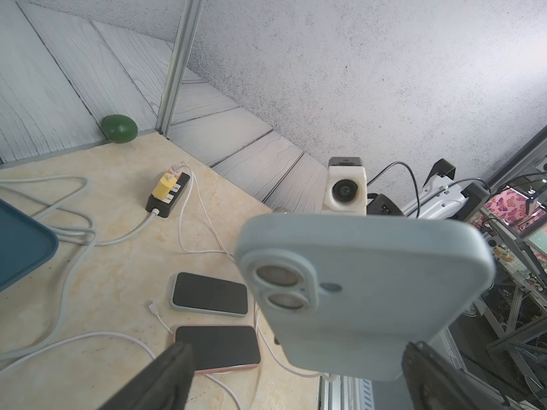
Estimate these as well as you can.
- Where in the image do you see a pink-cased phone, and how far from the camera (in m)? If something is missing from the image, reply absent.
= column 218, row 347, 0.380 m
